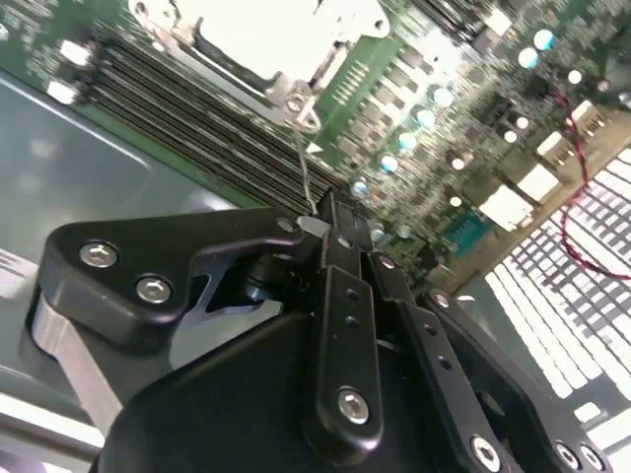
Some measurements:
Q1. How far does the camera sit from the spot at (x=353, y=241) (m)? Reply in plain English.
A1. The distance from the camera to the spot at (x=353, y=241) is 0.130 m.

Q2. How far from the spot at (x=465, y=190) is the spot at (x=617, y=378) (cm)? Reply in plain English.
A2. distance from the spot at (x=617, y=378) to the spot at (x=465, y=190) is roughly 11.6 cm

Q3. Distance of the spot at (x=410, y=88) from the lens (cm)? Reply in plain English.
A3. From the lens, the spot at (x=410, y=88) is about 19.6 cm away.

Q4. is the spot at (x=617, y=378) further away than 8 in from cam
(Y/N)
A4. N.

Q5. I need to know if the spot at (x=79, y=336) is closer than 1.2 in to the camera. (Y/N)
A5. N.

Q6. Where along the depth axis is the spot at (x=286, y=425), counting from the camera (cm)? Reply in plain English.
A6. The distance from the camera to the spot at (x=286, y=425) is 6.3 cm.

